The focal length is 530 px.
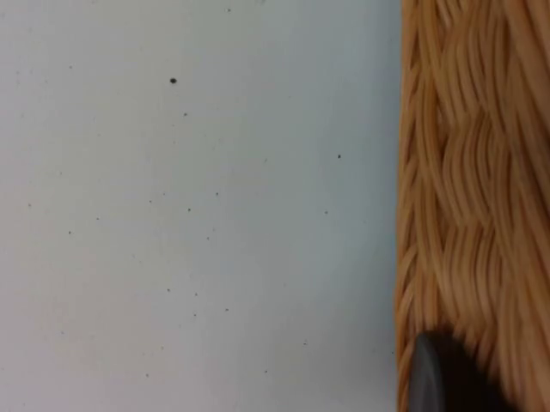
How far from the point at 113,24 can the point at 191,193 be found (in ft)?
0.238

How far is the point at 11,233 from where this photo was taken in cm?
17.8

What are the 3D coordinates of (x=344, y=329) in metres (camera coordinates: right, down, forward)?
(0.031, 0.053, 0.247)

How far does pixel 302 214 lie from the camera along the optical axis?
0.242 meters

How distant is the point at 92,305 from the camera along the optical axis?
0.189m

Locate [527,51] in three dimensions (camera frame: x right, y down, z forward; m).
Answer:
(0.047, -0.031, 0.101)

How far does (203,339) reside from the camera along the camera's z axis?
0.693 feet

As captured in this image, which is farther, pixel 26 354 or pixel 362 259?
pixel 362 259

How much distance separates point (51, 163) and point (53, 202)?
0.014 metres

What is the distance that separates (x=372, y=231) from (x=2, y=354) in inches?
6.63

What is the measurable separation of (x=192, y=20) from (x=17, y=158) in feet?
0.305

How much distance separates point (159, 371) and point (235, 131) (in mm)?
103

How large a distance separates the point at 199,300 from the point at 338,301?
69mm

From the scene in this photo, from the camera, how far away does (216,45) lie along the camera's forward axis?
229 millimetres

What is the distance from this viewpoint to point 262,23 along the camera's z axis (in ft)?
0.797

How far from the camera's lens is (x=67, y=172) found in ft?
0.627

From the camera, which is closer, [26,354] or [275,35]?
[26,354]

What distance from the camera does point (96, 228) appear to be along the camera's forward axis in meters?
0.194

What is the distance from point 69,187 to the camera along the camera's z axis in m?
0.191

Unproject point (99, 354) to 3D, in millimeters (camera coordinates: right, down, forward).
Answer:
(-64, 49, 189)
